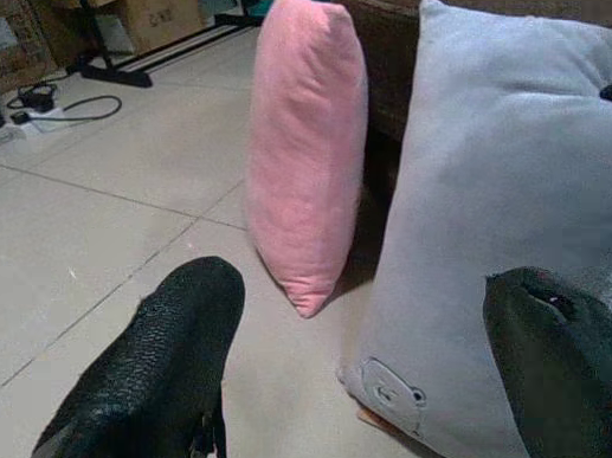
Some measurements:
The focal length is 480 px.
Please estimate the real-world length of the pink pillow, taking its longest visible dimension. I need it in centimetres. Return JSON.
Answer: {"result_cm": 37.7}
